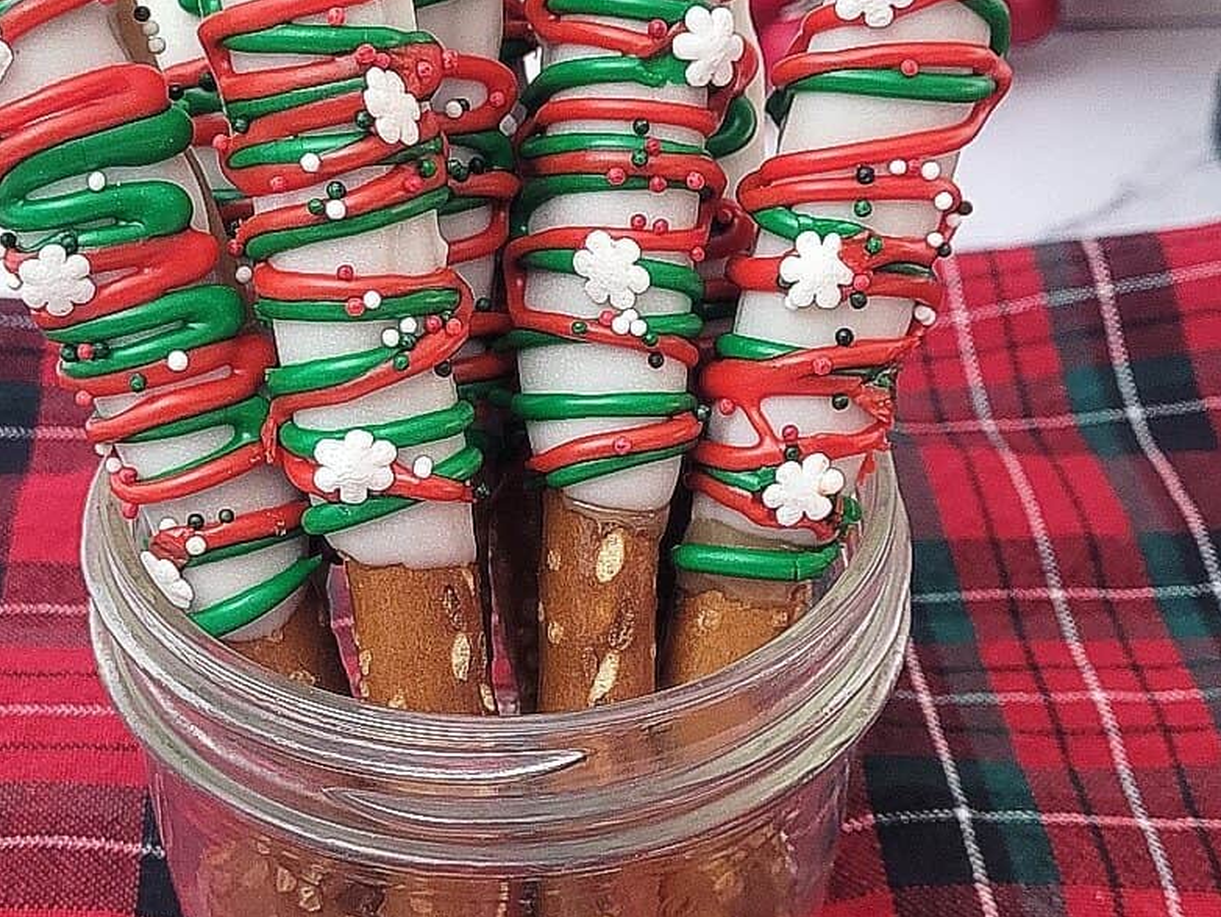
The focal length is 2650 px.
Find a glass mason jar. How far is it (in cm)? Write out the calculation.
Location: (503, 842)
Edge pixels: (169, 856), (832, 836)
Size in the image = sqrt((832 - 169)^2 + (856 - 836)^2) = 663 px
Actual size: about 6.2 cm
Distance from the camera = focal length * actual size / size in the image = 2650 * 6.2 / 663 = 24.8 cm
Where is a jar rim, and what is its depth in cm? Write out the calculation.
Location: (456, 733)
Edge pixels: (127, 656), (856, 624)
Size in the image = sqrt((856 - 127)^2 + (656 - 624)^2) = 730 px
Actual size: about 6.7 cm
Distance from the camera = focal length * actual size / size in the image = 2650 * 6.7 / 730 = 24.3 cm
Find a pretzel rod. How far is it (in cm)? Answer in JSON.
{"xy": [361, 291], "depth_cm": 23.0}
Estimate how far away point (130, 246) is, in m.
0.234
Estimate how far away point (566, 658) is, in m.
0.250
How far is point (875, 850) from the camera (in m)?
0.285
